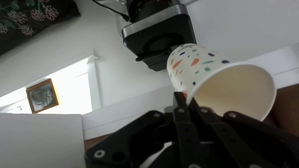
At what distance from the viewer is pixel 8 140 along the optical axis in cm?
22.2

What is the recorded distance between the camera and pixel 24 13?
0.842 meters

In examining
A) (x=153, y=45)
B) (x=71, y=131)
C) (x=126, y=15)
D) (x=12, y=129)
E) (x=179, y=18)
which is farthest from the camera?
(x=126, y=15)

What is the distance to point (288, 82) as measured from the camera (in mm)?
221

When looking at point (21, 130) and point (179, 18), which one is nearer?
point (21, 130)

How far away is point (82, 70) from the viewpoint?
86.2 cm

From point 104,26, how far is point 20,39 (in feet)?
1.733

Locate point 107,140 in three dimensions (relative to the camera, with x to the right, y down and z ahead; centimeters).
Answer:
(-2.4, 3.1, 9.5)

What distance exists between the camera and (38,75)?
0.941 m

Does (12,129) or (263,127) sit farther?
(12,129)

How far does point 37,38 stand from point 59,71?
31.5cm

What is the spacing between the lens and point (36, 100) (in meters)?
0.917

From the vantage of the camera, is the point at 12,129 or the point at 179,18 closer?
the point at 12,129

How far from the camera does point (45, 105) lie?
2.926ft

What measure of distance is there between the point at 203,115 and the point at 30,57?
115.6 centimetres

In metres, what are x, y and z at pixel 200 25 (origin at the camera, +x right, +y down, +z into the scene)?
(0.186, -0.225, 0.648)

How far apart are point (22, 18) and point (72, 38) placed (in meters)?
0.253

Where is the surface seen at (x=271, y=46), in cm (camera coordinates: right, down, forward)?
(38.6, -12.4, 55.0)

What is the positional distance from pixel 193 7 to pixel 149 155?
679 millimetres

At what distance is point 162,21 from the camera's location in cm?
39.1

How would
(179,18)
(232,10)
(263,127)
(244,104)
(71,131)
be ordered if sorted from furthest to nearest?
1. (232,10)
2. (179,18)
3. (71,131)
4. (244,104)
5. (263,127)

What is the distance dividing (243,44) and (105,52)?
0.563 meters

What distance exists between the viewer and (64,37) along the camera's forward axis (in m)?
0.913
